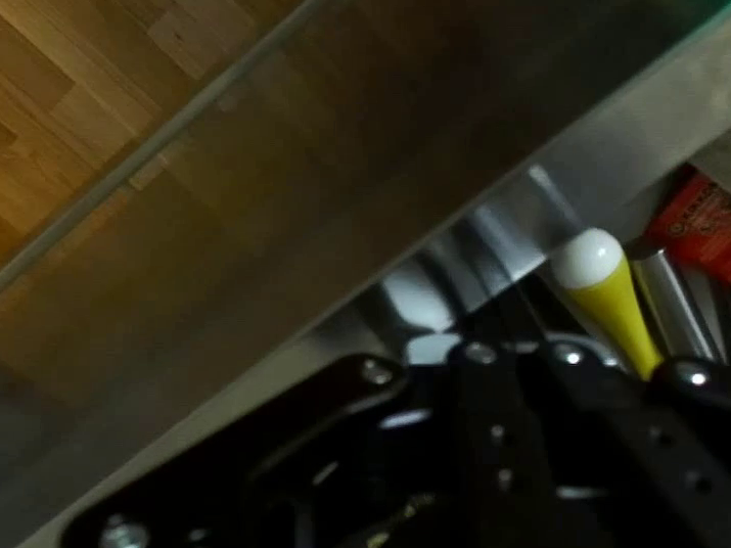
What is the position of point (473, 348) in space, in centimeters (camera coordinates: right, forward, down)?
(1.9, 13.1, 1.3)

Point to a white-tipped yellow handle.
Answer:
[614, 299]

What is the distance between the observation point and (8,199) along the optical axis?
101.2cm

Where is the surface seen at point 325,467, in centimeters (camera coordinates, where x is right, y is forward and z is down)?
(-0.6, 11.0, 2.8)

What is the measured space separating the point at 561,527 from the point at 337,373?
1.89 inches

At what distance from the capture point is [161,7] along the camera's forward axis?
2.987ft

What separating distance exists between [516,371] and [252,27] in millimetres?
889

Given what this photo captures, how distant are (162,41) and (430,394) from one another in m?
0.90

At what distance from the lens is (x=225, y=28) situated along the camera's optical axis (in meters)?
0.93

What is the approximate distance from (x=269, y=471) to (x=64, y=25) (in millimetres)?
946

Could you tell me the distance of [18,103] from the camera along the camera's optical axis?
0.95 metres

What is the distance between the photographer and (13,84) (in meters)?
0.94

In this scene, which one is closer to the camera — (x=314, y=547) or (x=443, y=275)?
(x=314, y=547)

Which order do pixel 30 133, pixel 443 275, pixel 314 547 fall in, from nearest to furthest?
1. pixel 314 547
2. pixel 443 275
3. pixel 30 133

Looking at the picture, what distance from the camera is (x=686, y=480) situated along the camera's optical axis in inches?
3.62

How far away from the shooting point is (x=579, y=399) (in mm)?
114

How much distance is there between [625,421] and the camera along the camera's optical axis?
103 millimetres
